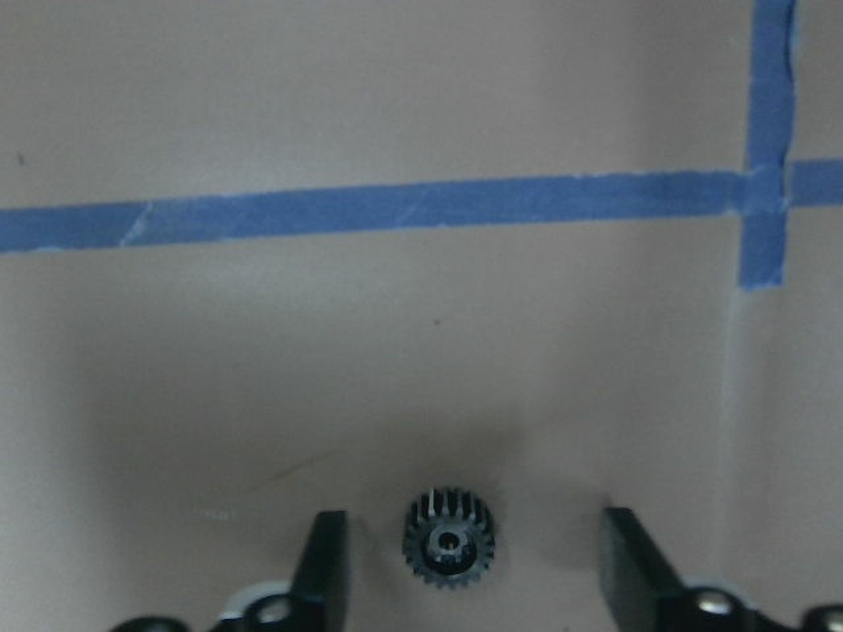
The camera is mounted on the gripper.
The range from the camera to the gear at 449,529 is 0.15 m.
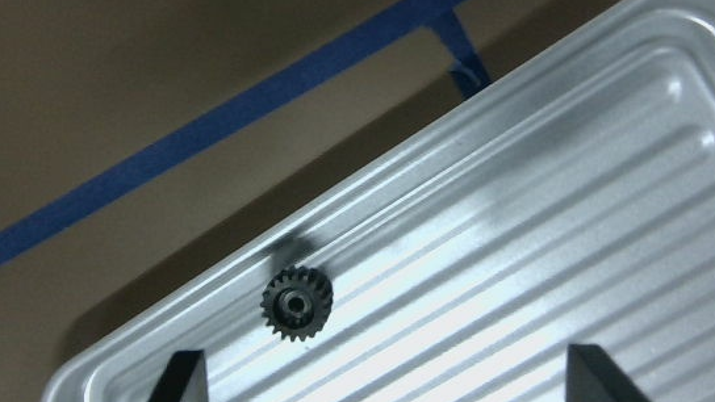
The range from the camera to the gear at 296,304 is 0.19 m.
